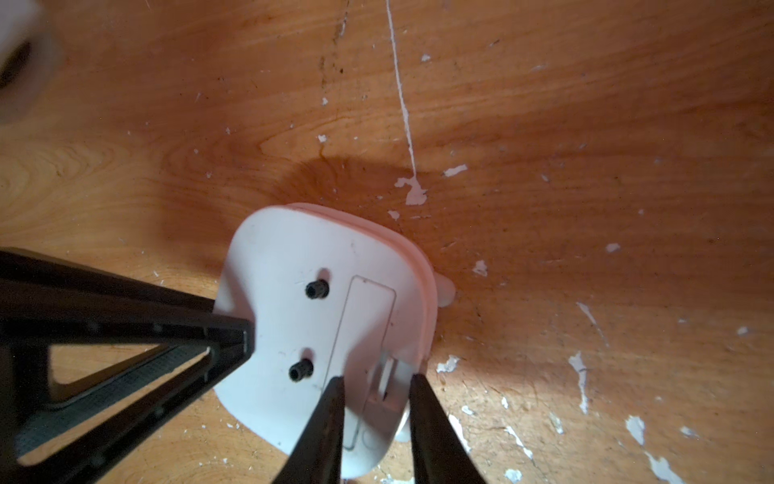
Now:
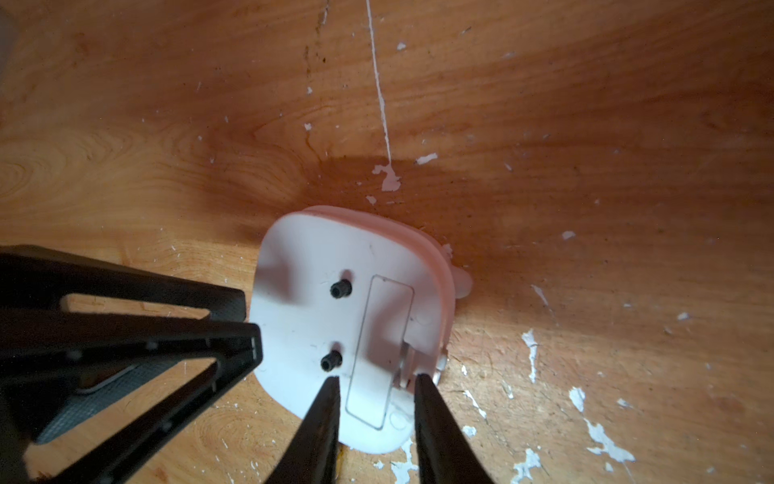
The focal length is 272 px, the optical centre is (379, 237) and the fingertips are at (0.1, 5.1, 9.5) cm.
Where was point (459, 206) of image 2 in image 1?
[493, 220]
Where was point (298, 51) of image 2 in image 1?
[312, 62]
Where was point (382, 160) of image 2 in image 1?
[406, 173]
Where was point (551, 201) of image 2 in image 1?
[592, 212]
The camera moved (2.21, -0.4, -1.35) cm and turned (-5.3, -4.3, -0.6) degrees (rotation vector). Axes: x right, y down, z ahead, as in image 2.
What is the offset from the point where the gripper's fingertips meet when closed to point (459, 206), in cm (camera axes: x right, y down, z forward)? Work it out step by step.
Match in image 1: (493, 220)
Lens distortion: small
Corrected for the turn = (493, 220) rotated by (5.3, 4.3, 0.6) degrees = (519, 195)
Parallax in x = 519 − 459 = 60 px
Pixels from centre = 519 − 379 = 140 px
Depth = (focal length × move right − pixels from centre × move ahead) ÷ parallax = (272 × 2.21 − 140 × (-1.35)) ÷ 60 = (601.12 − (-189)) ÷ 60 = 790.12 ÷ 60 = 13.2 cm
Right of the camera = (x − centre x) × depth ÷ focal length = (459 − 379) × 13.2 ÷ 272 = 3.9 cm
Down from the camera = (y − centre y) × depth ÷ focal length = (206 − 237) × 13.2 ÷ 272 = -1.5 cm
From the fingertips = (right, down, depth) − fingertips = (3.9, -1.5, 13.2) − (0.1, 5.1, 9.5) = (3.8, -6.6, 3.7) cm
Would the fingertips close on that exact spot? no
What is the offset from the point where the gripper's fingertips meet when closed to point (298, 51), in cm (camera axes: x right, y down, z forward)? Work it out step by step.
Match in image 1: (312, 62)
Lens distortion: small
Corrected for the turn = (312, 62) rotated by (5.3, 4.3, 0.6) degrees = (332, 27)
Parallax in x = 332 − 298 = 34 px
Pixels from centre = 332 − 379 = -47 px
Depth = (focal length × move right − pixels from centre × move ahead) ÷ parallax = (272 × 2.21 − (-47) × (-1.35)) ÷ 34 = (601.12 − 63.45) ÷ 34 = 537.67 ÷ 34 = 15.8 cm
Right of the camera ≈ -4.7 cm
Down from the camera ≈ -10.1 cm
From the fingertips = (right, down, depth) − fingertips = (-4.7, -10.1, 15.8) − (0.1, 5.1, 9.5) = (-4.8, -15.2, 6.3) cm
Would the fingertips close on that exact spot? no
